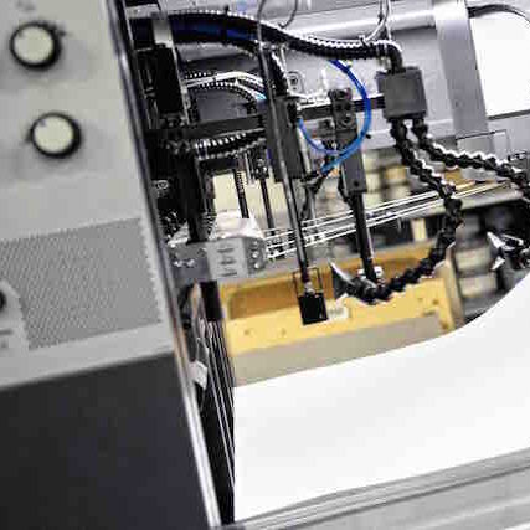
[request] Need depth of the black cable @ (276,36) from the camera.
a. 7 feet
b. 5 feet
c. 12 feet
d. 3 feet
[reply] a
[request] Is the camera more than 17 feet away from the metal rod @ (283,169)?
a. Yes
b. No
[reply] b
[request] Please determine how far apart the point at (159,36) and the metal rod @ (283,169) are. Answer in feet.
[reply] 1 foot.
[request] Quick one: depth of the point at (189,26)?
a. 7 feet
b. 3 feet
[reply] a
